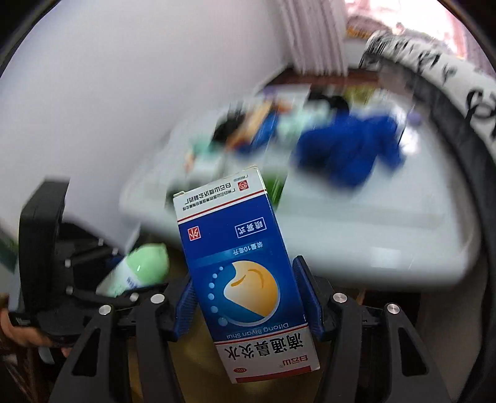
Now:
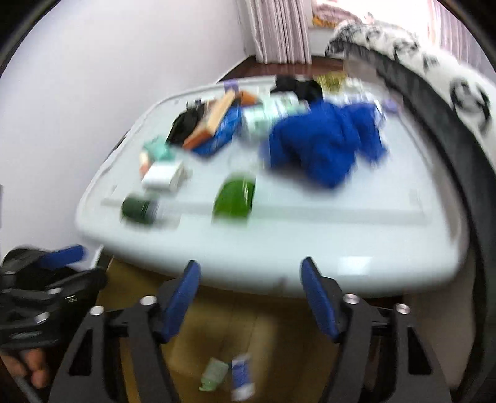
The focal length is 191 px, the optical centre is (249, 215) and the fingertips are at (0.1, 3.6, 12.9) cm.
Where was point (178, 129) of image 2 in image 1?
[221, 128]
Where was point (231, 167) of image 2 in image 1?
[267, 164]
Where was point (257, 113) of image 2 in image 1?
[291, 119]
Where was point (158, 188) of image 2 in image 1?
[201, 178]
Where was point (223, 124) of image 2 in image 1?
[262, 127]
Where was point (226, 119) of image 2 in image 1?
[264, 123]
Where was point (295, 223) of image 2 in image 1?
[317, 217]
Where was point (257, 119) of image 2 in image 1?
[291, 124]
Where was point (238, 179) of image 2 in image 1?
[271, 172]
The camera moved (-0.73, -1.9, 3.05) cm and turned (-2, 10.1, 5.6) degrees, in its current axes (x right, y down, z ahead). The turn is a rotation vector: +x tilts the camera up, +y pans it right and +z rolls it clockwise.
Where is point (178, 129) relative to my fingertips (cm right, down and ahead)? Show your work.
In image 1: (221, 128)
Lens distortion: too large to triangulate
Estimated depth ≈ 26.7 cm
Right of the camera ≈ -11.3 cm
Down from the camera ≈ -13.6 cm
From the fingertips = (right, down, depth) − fingertips = (-11.3, -13.6, 26.7) − (0.1, 3.6, 12.9) = (-11.4, -17.2, 13.8) cm
Between the fingers? no
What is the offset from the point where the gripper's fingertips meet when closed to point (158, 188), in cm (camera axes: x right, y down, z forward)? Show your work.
In image 1: (201, 178)
Lens distortion: too large to triangulate
Estimated depth ≈ 22.4 cm
Right of the camera ≈ -11.7 cm
Down from the camera ≈ -3.4 cm
From the fingertips = (right, down, depth) − fingertips = (-11.7, -3.4, 22.4) − (0.1, 3.6, 12.9) = (-11.8, -7.0, 9.5) cm
Between the fingers? no
